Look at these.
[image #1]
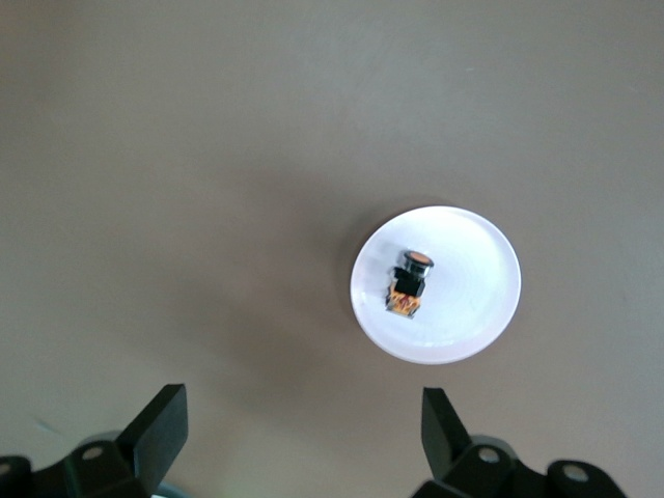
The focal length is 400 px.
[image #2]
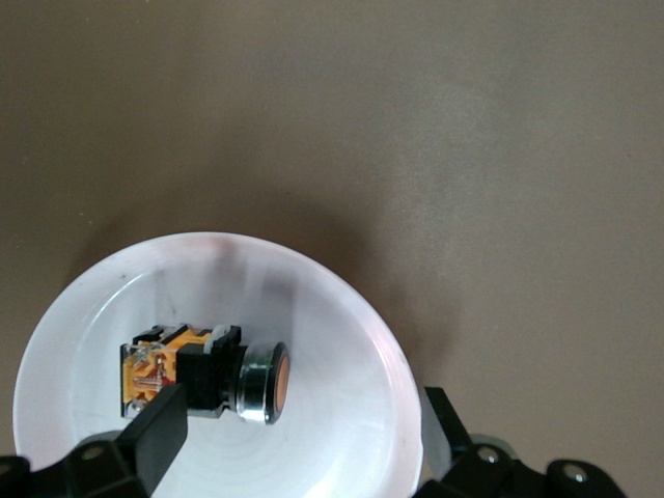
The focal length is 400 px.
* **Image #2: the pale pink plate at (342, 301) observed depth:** 179 mm
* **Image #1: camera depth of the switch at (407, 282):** 423 mm
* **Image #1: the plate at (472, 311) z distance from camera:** 460 mm
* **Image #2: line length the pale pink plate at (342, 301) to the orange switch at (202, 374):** 65 mm
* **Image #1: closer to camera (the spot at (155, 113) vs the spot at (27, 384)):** The spot at (155, 113)
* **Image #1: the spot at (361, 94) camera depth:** 409 mm
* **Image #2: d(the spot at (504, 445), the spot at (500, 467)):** 106 mm
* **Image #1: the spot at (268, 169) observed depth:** 435 mm
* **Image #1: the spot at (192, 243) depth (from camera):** 463 mm
